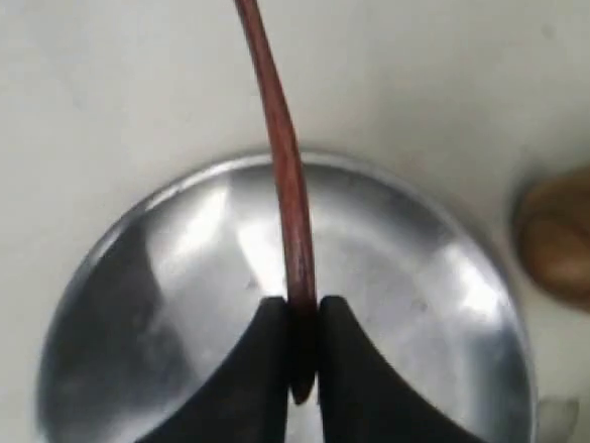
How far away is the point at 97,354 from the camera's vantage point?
0.17 metres

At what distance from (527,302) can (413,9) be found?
6.39 inches

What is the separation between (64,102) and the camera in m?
0.20

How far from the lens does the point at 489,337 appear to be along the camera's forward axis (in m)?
0.23

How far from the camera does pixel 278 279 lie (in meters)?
0.20

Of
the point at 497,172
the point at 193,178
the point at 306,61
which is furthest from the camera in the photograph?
the point at 497,172

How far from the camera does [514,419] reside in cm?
22.2

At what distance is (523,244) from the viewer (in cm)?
24.0

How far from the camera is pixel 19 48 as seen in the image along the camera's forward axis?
0.20 meters

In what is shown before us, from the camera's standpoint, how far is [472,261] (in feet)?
0.75

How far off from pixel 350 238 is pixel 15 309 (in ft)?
0.43

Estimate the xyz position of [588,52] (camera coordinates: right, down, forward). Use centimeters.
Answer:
(17.7, -10.2, 29.9)

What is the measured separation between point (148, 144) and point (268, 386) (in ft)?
0.49

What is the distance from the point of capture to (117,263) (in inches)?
7.00

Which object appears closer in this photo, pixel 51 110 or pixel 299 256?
pixel 299 256

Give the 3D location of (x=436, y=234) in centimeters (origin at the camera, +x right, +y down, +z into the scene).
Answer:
(6.4, 0.6, 22.6)

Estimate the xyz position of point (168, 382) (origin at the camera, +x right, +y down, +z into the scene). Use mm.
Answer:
(-46, 59, 186)

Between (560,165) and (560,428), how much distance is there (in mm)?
133

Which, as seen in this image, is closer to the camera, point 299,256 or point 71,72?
point 299,256

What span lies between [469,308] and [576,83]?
160mm

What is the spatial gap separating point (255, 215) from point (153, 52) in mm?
85

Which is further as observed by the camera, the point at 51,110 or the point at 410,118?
the point at 410,118

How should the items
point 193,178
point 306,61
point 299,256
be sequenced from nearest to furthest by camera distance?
point 299,256
point 193,178
point 306,61
